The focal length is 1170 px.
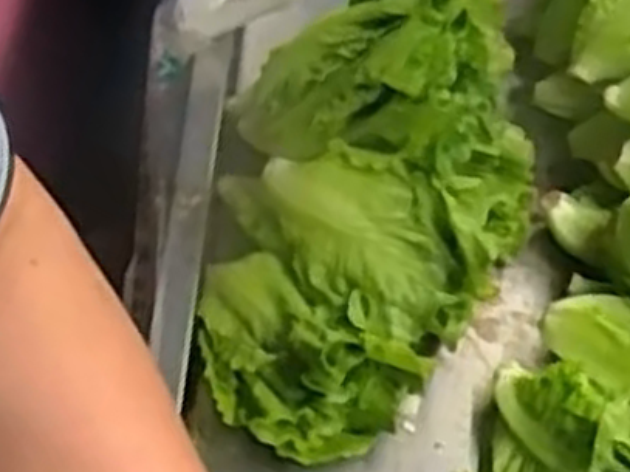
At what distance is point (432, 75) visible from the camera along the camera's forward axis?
515mm

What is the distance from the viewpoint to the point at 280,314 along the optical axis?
0.528m

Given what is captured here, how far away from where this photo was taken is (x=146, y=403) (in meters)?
0.410

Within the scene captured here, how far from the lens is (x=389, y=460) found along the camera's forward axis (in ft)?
1.787

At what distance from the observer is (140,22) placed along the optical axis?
1351 mm

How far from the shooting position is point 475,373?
568 mm

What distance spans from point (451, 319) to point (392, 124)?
3.63 inches

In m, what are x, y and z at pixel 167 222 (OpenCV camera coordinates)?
(-0.073, -0.007, 0.587)

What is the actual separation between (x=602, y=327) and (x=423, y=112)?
0.126 metres

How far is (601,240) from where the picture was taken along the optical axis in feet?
1.900

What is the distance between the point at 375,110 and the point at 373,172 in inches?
1.13

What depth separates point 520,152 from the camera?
58.6cm

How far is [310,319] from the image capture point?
1.713ft

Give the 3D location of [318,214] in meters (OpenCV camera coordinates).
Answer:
(0.002, -0.010, 0.546)

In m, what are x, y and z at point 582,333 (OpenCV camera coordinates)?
(0.122, 0.044, 0.529)

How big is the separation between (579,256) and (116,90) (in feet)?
2.939
